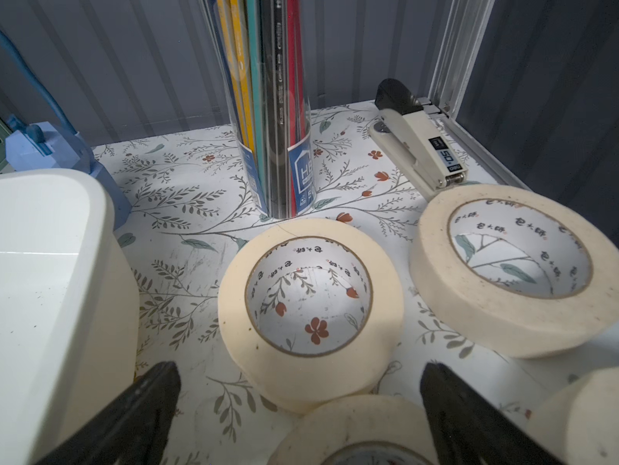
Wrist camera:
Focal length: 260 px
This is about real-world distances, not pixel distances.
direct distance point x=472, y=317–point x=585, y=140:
24.3 centimetres
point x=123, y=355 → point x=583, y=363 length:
27.8 centimetres
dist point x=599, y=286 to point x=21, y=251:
41.3 centimetres
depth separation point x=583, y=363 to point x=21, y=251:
4.7 centimetres
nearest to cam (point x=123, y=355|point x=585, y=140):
point x=123, y=355
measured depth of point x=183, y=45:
35.9 centimetres
